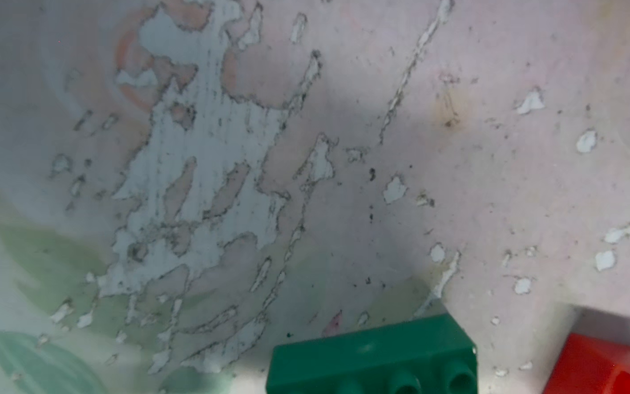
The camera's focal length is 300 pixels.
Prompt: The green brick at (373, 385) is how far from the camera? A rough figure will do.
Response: I'd say 8 cm.

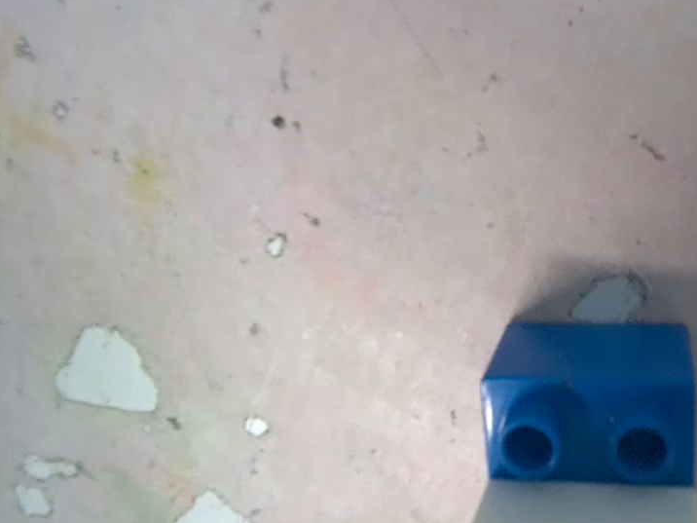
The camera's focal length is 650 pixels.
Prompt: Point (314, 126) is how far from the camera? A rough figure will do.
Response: I'd say 12 cm.

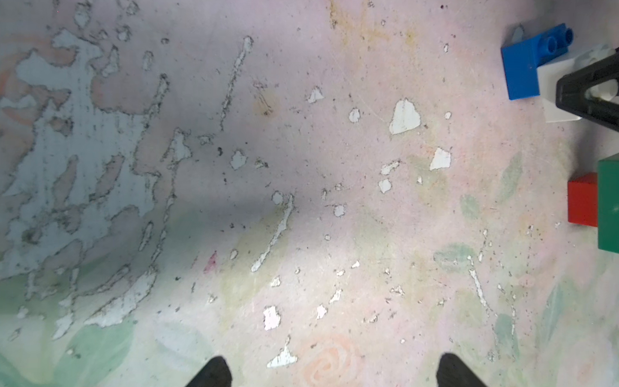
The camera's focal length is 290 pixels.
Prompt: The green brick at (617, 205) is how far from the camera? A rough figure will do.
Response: I'd say 18 cm.

